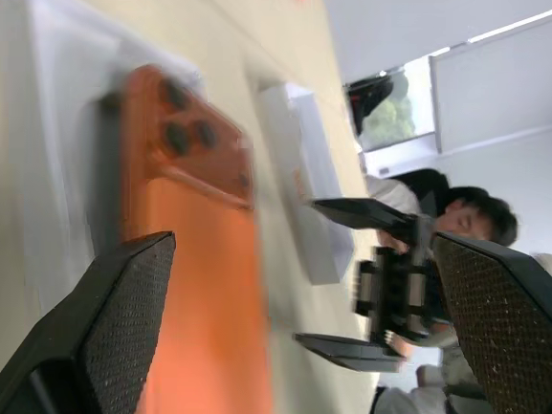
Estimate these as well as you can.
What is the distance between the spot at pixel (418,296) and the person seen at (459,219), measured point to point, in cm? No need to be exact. Estimated: 86 cm.
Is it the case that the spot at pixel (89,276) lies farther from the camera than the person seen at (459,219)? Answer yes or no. No
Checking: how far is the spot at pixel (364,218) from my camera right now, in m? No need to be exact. Around 0.23 m.
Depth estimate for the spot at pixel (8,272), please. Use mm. Close to 103 mm.
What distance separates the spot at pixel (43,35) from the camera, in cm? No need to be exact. It's about 13 cm away.
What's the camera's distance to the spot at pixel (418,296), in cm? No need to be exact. 23 cm or so.
